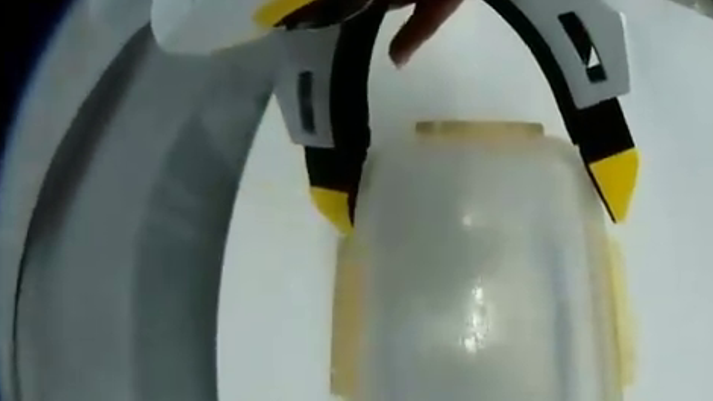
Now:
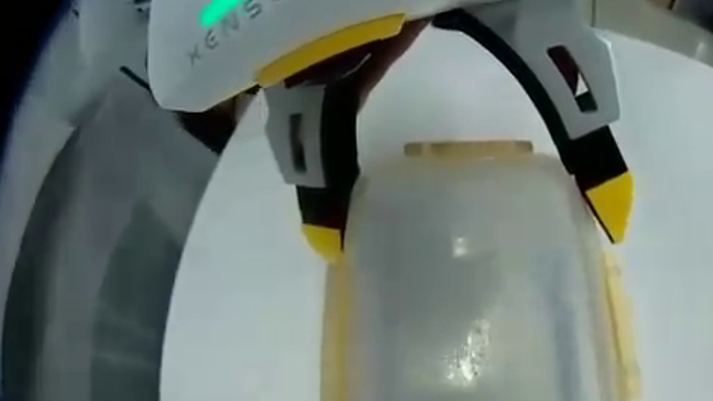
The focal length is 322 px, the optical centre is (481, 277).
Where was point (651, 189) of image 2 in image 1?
[655, 79]
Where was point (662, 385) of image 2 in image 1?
[686, 195]
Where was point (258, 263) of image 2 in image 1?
hidden
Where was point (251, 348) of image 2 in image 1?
hidden
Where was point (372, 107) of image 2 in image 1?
hidden
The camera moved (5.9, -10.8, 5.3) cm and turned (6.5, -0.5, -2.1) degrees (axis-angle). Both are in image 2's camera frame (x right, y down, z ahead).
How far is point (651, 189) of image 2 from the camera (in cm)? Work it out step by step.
Match in image 1: (655, 79)
Lens distortion: too large to triangulate
Depth by eye ≈ 23.9 cm
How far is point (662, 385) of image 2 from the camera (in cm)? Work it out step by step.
Match in image 1: (686, 195)
Lens distortion: too large to triangulate
Depth by eye ≈ 17.8 cm
